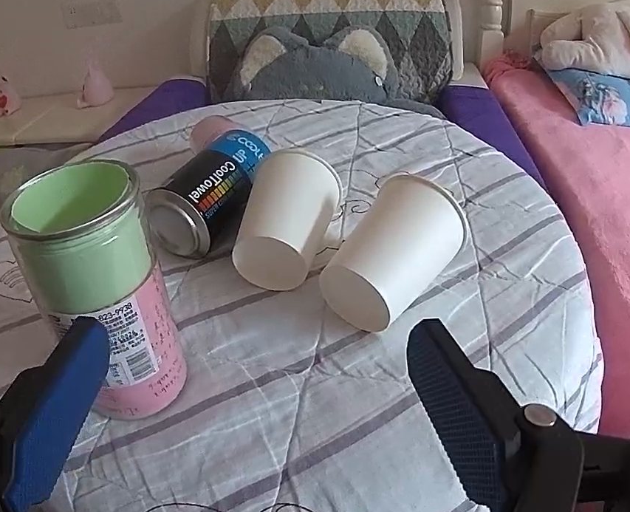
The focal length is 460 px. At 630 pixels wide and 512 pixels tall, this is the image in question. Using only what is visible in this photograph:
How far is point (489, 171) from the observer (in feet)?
1.458

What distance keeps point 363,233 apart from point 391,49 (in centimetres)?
96.0

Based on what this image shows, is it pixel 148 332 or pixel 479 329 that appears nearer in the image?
pixel 148 332

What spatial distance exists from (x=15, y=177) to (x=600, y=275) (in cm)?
135.4

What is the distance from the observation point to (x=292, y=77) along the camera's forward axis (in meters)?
1.026

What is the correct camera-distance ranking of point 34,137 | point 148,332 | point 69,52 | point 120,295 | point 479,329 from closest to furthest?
point 120,295
point 148,332
point 479,329
point 34,137
point 69,52

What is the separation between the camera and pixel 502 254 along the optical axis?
0.339m

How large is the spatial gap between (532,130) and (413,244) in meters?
0.785

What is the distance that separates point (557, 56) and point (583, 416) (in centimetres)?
104.9

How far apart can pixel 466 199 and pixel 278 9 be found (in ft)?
3.158

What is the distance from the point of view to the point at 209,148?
370mm

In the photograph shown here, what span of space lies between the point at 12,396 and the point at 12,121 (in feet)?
5.491

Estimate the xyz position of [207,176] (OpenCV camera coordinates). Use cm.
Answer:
(-8.3, -6.1, 34.0)

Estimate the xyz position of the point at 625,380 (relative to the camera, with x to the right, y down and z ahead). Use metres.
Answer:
(0.389, 0.163, 0.455)

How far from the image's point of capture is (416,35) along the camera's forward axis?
3.516ft

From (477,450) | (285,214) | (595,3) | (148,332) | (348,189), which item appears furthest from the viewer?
(595,3)

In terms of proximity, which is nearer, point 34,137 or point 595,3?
point 595,3

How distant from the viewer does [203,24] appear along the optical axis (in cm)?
113.6

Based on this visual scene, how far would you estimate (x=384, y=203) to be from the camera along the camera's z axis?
0.984ft

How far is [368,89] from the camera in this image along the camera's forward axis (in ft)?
3.368

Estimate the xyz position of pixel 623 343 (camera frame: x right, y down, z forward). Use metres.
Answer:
(0.402, 0.123, 0.485)

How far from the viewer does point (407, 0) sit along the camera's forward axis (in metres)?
1.082

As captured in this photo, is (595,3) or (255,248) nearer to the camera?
(255,248)
